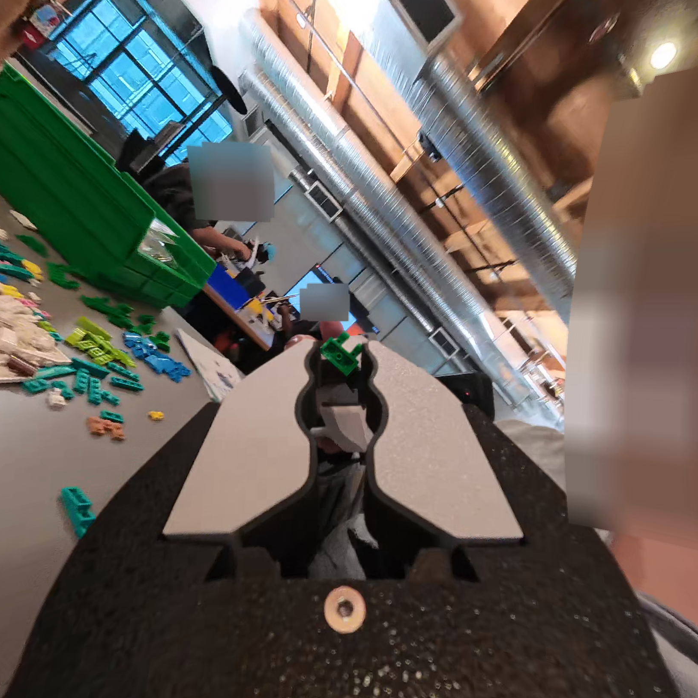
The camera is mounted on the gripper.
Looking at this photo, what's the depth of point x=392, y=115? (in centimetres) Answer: 428.5 cm
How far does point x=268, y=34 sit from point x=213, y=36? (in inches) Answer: 24.7 in
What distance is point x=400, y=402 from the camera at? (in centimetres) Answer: 9.5 cm
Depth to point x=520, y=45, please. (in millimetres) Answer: 2364 mm
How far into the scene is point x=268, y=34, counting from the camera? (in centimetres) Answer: 424.7 cm
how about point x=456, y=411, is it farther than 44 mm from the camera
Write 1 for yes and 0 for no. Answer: 1
